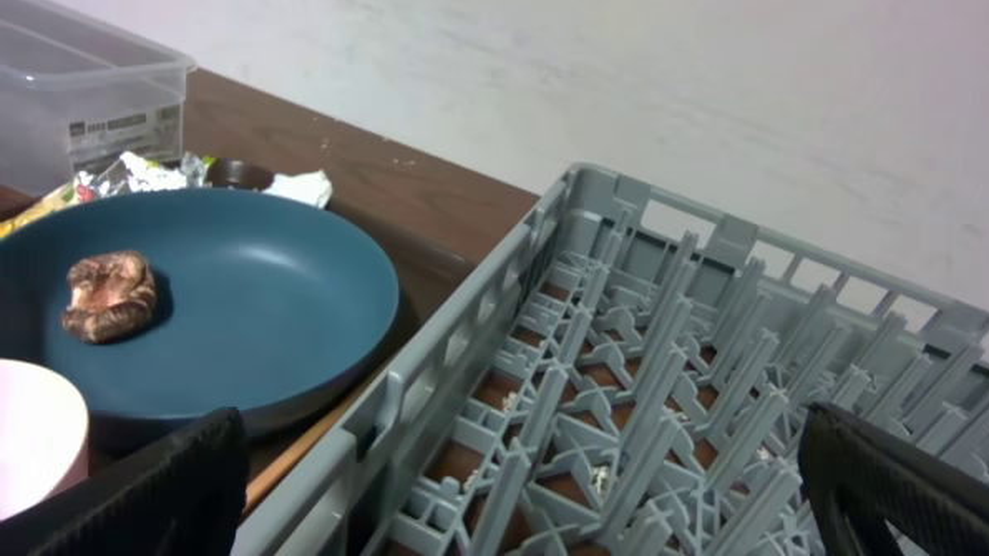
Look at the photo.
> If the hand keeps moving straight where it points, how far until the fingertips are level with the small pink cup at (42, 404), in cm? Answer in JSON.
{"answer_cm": 6.2}
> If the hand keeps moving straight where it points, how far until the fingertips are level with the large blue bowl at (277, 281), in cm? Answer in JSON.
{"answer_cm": 25.2}
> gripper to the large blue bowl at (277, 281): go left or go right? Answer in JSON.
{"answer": "left"}
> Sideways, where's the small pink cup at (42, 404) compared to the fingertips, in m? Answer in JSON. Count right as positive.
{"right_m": -0.154}
